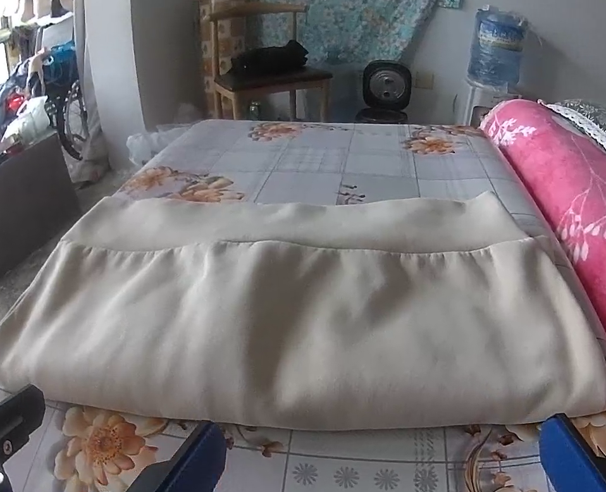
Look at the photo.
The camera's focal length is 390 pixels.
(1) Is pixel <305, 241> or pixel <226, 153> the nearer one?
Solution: pixel <305, 241>
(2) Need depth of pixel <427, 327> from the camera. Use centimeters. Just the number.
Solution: 25.8
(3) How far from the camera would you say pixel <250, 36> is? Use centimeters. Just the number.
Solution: 191.3
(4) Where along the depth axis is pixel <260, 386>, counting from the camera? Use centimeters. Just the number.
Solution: 23.1
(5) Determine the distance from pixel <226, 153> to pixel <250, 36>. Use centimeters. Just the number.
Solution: 164.0
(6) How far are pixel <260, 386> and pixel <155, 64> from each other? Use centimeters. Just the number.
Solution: 187.5
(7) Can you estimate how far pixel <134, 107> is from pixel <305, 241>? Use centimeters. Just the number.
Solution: 167.3
